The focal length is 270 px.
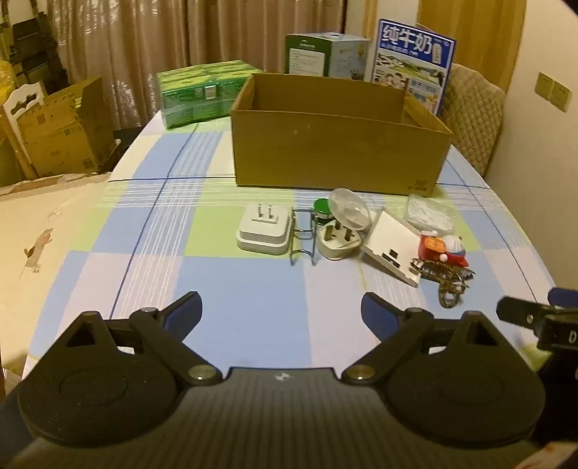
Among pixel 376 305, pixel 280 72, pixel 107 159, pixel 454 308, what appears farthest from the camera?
pixel 280 72

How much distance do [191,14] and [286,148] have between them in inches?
52.42

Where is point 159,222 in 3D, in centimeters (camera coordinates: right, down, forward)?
(-17.6, -1.2, 35.9)

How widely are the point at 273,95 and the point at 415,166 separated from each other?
311 millimetres

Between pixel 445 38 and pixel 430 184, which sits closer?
pixel 430 184

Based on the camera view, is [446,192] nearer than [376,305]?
No

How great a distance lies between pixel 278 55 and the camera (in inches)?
51.74

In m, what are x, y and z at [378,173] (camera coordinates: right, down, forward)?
(0.149, -0.088, 0.394)

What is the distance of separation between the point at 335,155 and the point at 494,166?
0.975m

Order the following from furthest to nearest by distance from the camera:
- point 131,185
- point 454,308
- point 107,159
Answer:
point 107,159
point 131,185
point 454,308

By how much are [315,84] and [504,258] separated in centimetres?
47.6

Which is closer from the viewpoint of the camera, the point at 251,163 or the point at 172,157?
the point at 251,163

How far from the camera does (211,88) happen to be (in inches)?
21.07

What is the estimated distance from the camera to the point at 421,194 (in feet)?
1.382

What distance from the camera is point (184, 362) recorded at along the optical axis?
6.3 cm

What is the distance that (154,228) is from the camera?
35.0cm

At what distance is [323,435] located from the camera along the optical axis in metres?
0.041

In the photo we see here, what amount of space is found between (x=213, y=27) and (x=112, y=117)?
91.0cm

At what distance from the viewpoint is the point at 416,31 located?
0.512 metres

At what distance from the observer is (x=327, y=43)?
491 mm

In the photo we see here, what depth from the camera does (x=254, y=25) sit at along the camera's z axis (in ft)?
3.905

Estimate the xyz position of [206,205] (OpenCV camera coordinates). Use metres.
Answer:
(-0.112, -0.037, 0.389)

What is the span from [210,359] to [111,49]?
1.803 meters
